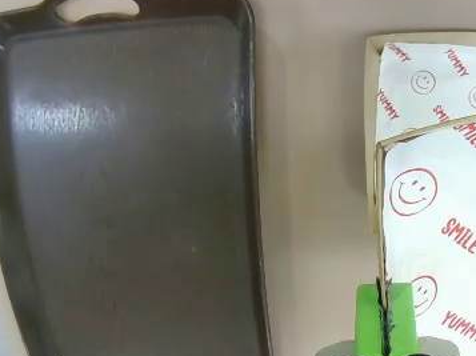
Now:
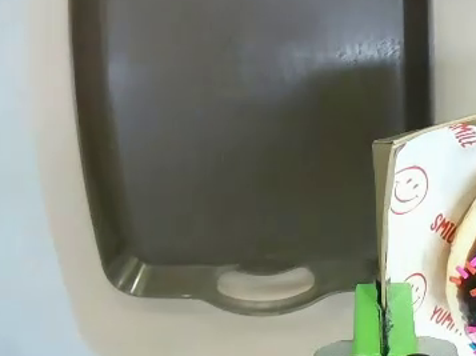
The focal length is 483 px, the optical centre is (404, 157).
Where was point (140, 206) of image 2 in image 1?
[58, 329]
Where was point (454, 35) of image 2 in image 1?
[299, 225]
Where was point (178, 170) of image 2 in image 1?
[79, 309]
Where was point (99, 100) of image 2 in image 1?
[18, 245]
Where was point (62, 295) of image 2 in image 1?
out of view
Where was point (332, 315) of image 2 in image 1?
out of view
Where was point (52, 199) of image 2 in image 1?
out of view
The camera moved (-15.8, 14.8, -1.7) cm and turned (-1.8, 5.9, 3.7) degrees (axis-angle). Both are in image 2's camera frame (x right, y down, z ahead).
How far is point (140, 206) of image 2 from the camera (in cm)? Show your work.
Same point in image 1: (58, 329)
Lens distortion: too large to triangulate
Estimated depth ≈ 37.0 cm
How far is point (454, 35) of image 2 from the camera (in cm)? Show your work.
Same point in image 1: (299, 225)
Lens distortion: small
Without the rotation = (299, 225) rotated by (1.8, -5.9, -3.7) degrees = (250, 220)
Shift in x = 250 − 454 = -204 px
Pixels from centre = 250 − 404 = -154 px
Depth = (focal length × move right − pixels from centre × move ahead) / shift = (483 × (-15.8) − (-154) × (-1.7)) / (-204) = (-7631.4 − 261.8) / (-204) = -7893.2 / (-204) = 38.7 cm
